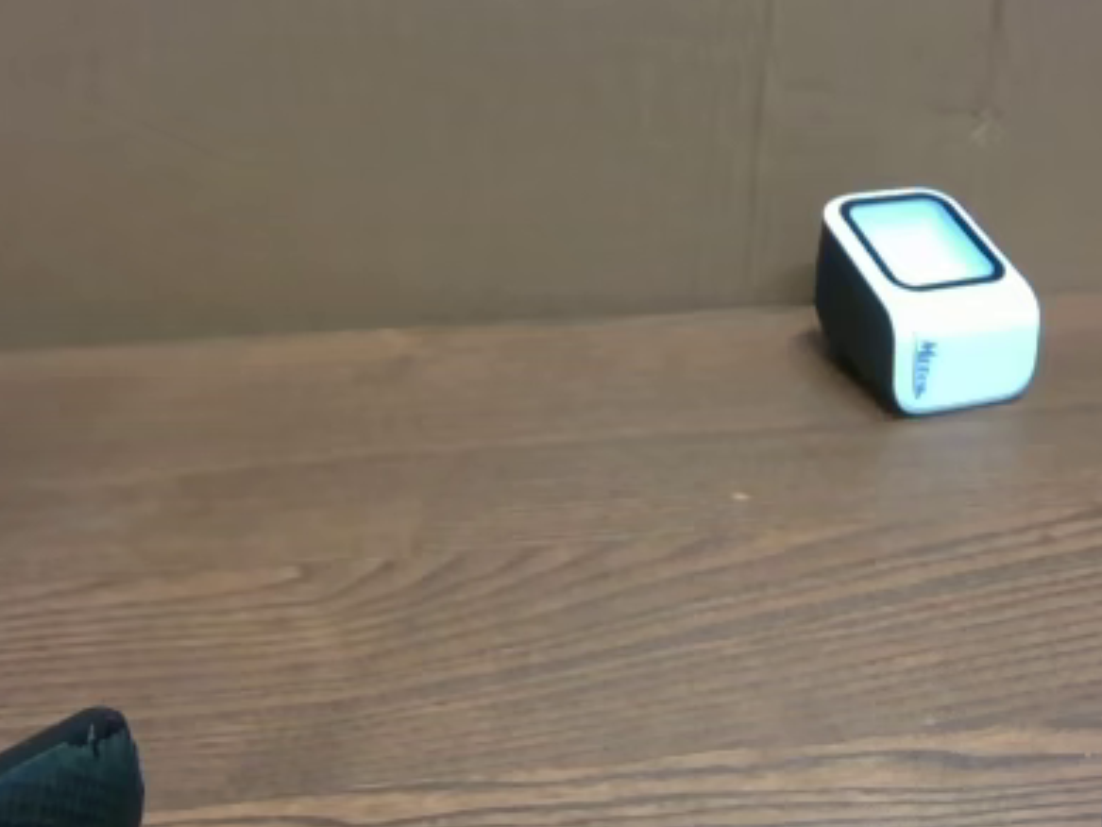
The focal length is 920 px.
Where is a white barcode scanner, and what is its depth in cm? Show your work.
Pixel: (927, 304)
Edge pixels: (817, 303), (1038, 303)
Span in the image = 1038 - 817 = 221 px
Actual span ~ 12.1 cm
Distance from the camera = focal length * actual span / span in the image = 920 * 12.1 / 221 = 50.4 cm
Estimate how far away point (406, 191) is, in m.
0.593
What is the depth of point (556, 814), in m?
0.285
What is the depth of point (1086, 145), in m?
0.607
